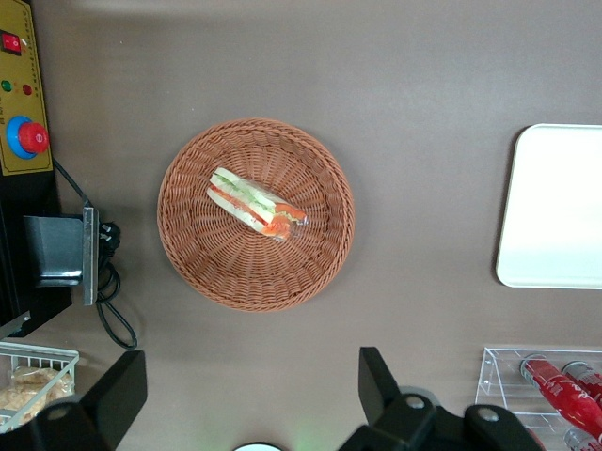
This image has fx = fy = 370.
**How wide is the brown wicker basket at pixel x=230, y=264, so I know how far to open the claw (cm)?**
29.1

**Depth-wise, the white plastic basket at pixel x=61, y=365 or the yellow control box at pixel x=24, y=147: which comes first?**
yellow control box

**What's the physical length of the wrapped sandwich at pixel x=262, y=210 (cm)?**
14.7

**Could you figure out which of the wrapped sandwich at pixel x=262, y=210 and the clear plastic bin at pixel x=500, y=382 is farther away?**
clear plastic bin

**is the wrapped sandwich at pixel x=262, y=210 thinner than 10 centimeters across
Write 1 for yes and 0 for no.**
1

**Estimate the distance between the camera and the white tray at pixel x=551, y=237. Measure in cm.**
59.6

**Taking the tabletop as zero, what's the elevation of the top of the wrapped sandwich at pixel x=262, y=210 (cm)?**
13.1

